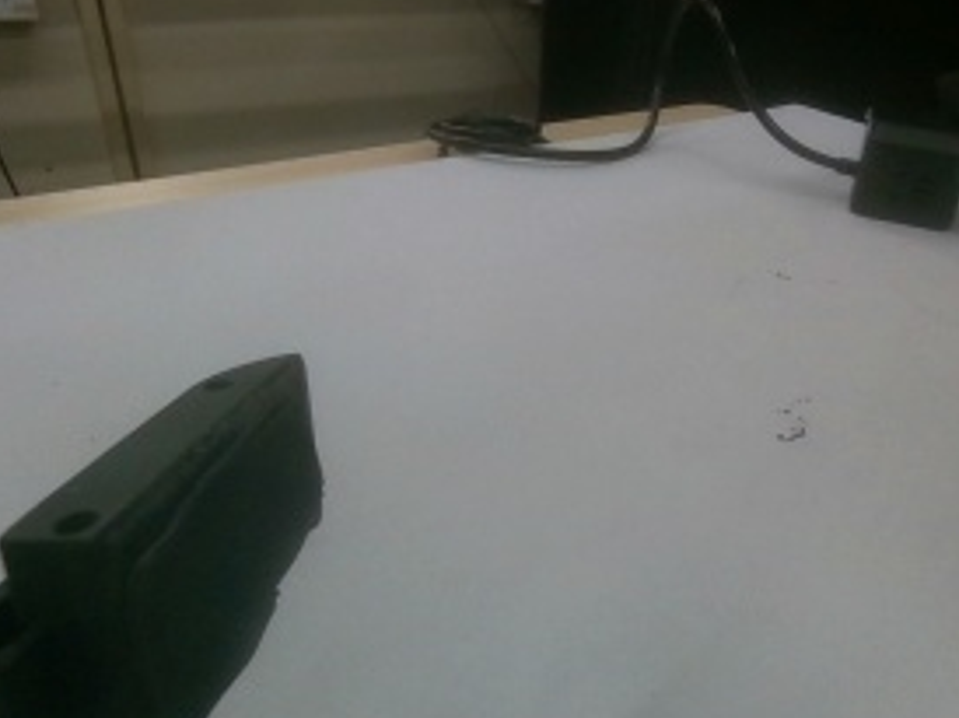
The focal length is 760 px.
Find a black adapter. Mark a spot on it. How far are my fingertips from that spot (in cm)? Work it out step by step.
Where the fingertips would meet: pixel (649, 387), depth ≈ 11.4 cm
Black adapter: pixel (915, 159), depth ≈ 42.9 cm
Forward = object depth - fingertip depth = 42.9 - 11.4 = 31.5 cm
Right of the fingertips ≈ 17.7 cm
Down from the fingertips ≈ -10.8 cm
Straight-line distance = √(forward² + right² + down²) = √(31.5² + 17.7² + (-10.8)²) = 37.7 cm
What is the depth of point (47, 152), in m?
1.243
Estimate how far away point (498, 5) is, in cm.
172.3
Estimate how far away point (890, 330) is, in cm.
33.1
